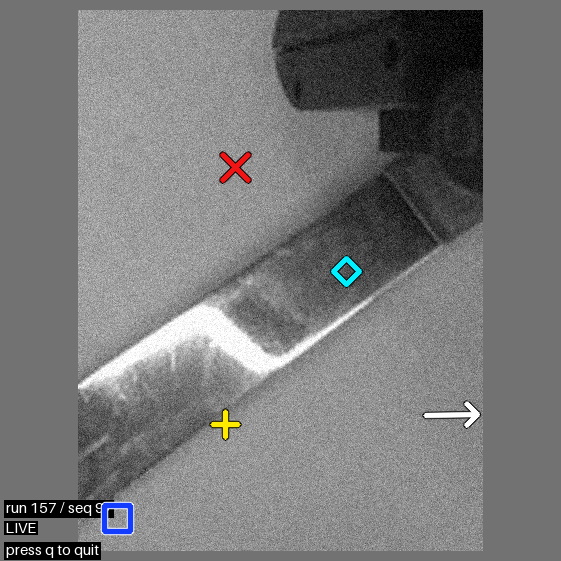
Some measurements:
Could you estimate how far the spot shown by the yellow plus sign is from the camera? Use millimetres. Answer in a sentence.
The estimated depth of the spot shown by the yellow plus sign from the camera is 113mm.
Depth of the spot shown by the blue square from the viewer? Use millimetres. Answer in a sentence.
In this image, the depth of the spot shown by the blue square is roughly 115mm.
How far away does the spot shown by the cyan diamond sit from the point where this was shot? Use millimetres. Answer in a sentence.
The distance between the lens and the spot shown by the cyan diamond is 110mm.
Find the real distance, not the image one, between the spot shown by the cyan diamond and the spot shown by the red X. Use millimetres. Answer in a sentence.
The estimated distance from the spot shown by the red X to the spot shown by the cyan diamond is 22mm.
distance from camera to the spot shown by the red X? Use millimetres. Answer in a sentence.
Relative to the camera, the spot shown by the red X sits at a depth of 109mm.
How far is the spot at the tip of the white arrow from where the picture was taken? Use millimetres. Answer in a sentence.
The distance between the lens and the spot at the tip of the white arrow is 110mm.
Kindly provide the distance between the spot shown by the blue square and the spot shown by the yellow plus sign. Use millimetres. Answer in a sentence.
The spot shown by the blue square and the spot shown by the yellow plus sign sit about 20mm from each other.
